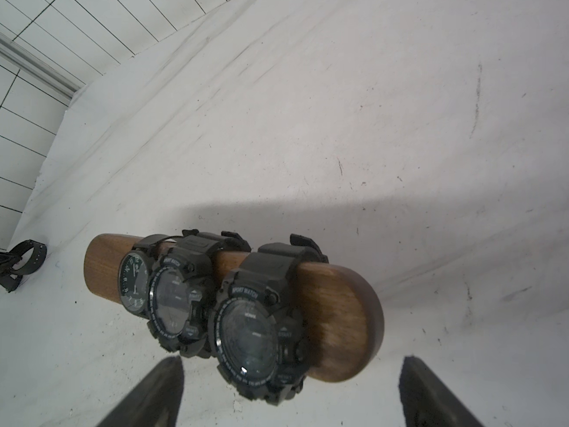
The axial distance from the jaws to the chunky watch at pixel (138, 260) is 78mm.
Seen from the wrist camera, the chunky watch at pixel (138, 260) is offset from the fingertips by 91mm to the left.
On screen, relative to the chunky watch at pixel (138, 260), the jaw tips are lower.
